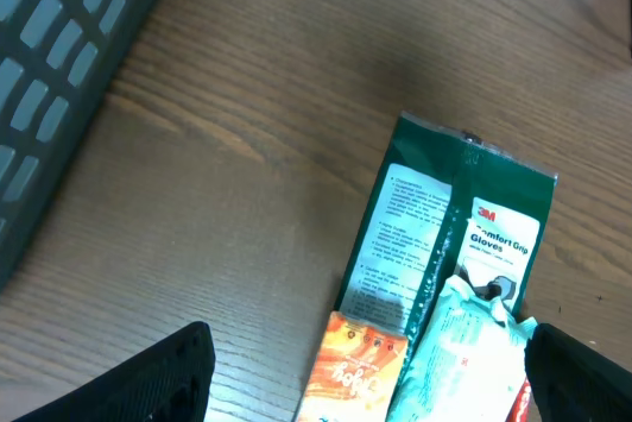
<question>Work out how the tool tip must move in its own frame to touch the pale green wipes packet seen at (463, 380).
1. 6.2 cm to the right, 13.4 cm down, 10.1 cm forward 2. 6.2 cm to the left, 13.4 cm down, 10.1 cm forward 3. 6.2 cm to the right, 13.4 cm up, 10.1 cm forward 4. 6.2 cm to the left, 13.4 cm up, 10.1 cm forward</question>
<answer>1. 6.2 cm to the right, 13.4 cm down, 10.1 cm forward</answer>
